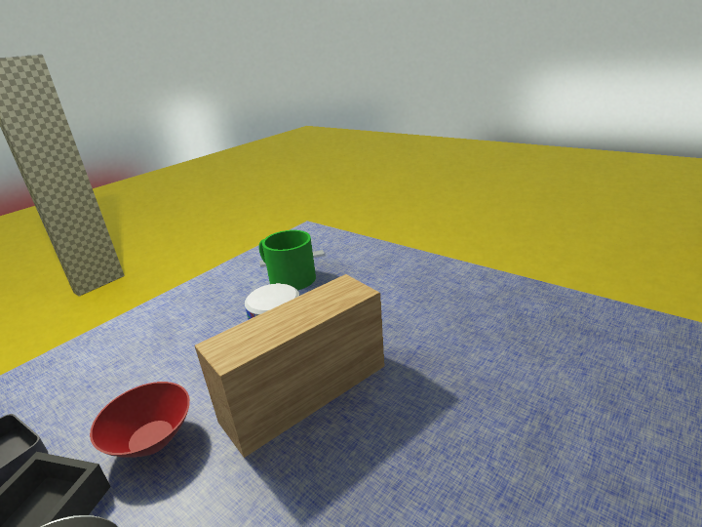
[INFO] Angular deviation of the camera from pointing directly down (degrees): 62 degrees
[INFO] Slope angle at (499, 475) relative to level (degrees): 0 degrees
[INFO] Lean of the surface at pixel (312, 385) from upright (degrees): 0 degrees
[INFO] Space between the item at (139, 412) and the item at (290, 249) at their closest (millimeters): 292 millimetres
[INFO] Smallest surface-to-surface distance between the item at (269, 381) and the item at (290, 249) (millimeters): 195 millimetres
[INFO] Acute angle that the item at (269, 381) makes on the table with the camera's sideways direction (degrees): 39 degrees
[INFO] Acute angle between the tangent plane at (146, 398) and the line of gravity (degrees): 36 degrees
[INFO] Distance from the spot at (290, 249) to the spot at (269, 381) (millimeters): 330 millimetres
